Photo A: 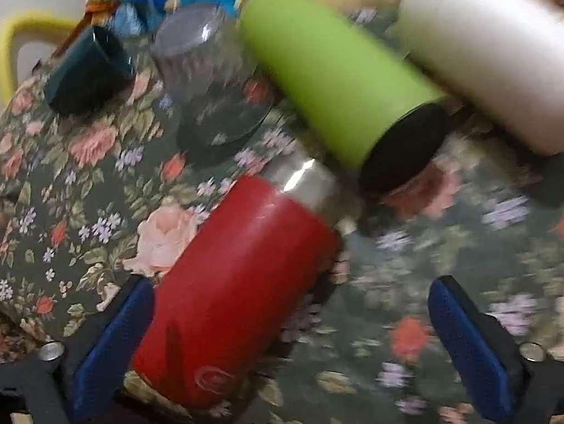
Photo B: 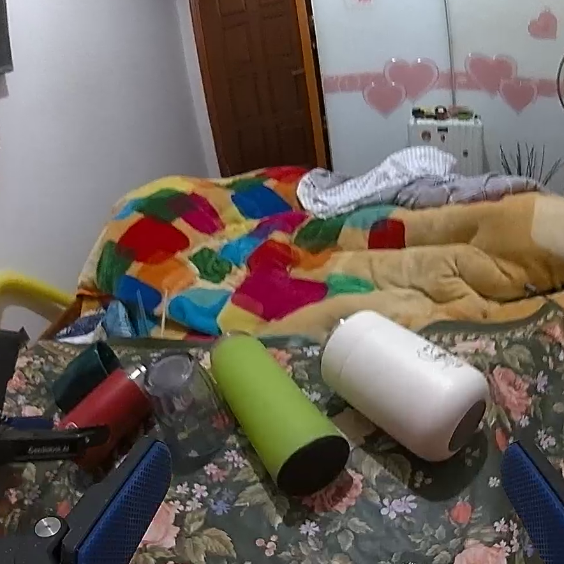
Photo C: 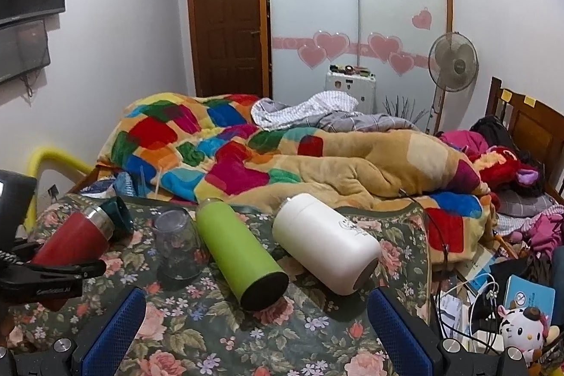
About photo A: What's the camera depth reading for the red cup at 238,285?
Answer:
0.140m.
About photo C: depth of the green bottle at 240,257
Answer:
0.310m.
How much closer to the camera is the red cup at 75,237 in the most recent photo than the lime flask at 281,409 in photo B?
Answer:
0.087m.
